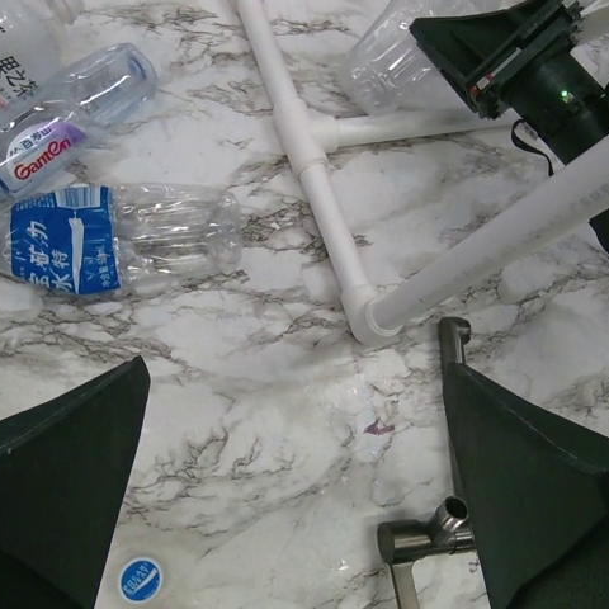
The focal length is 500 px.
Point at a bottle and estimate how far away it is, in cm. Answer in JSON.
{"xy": [78, 240], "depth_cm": 35.9}
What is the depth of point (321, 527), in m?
0.39
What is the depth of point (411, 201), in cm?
49.8
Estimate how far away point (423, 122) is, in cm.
50.0
